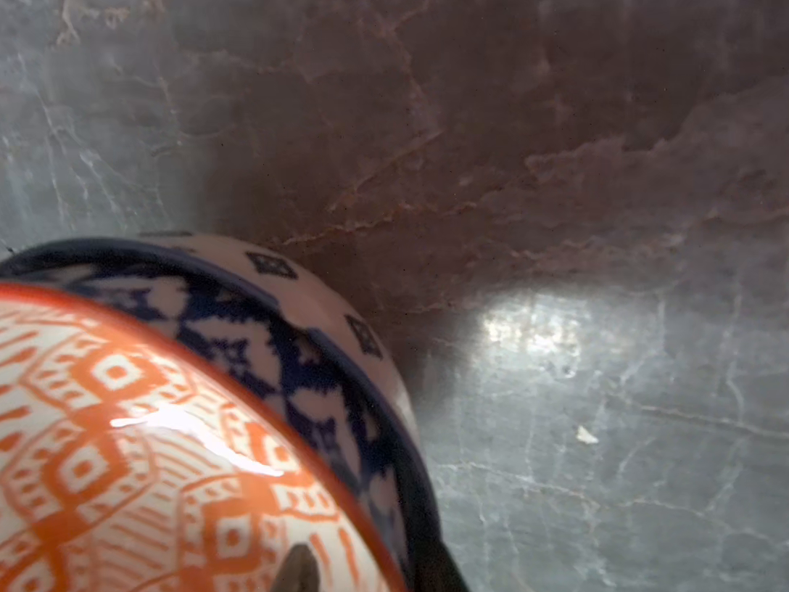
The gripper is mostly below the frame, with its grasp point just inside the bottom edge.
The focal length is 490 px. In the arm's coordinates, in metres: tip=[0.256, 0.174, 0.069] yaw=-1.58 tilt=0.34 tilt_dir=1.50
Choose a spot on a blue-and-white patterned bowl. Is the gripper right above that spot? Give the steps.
Blue-and-white patterned bowl: pixel (249, 358)
Going straight down, the gripper lands at: (430, 389)
Gap right in the picture ≈ -0.014 m
Gap up in the picture ≈ 0.048 m
Picture right, in the arm's axes = (cos(yaw), sin(yaw)) = (cos(-1.58), sin(-1.58)) = (-0.009, -1.000)
Picture up, in the arm's axes = (-sin(yaw), cos(yaw)) = (1.000, -0.009)
Move = gap right · picture right + gap up · picture up = -0.014 · (-0.009, -1.000) + 0.048 · (1.000, -0.009) = (0.048, 0.014) m
New position = tip + move = (0.256, 0.174) + (0.048, 0.014) = (0.304, 0.188) m
Distance to move = √(0.048² + 0.014²) = 0.050 m
Lined up (within 0.02 m)? 0.050 ≥ 0.02, so no
